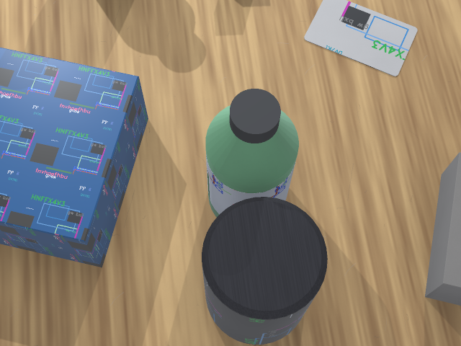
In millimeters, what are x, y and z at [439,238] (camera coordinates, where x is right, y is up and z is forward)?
(153, -48, 486)

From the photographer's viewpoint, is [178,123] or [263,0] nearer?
[178,123]

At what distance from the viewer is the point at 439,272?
46.6cm

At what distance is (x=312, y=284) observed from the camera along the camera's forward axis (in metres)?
0.38

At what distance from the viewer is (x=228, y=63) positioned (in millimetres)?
564

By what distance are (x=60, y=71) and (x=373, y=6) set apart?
28.1cm

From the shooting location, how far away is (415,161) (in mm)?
531

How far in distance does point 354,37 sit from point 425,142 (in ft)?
0.36

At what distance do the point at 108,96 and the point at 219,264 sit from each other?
160 millimetres

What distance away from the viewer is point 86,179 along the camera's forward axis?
44.9 cm

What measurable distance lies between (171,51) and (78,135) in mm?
143

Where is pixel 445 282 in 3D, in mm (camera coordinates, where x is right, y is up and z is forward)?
(145, -74, 449)

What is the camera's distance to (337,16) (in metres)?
0.58

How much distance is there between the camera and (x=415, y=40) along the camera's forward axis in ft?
1.89

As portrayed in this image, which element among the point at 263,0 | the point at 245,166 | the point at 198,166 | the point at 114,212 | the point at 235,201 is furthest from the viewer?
the point at 263,0

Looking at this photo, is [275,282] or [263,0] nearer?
[275,282]

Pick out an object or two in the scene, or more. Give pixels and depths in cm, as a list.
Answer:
- bottle (250, 151): 40.2 cm

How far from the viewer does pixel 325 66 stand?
22.19 inches
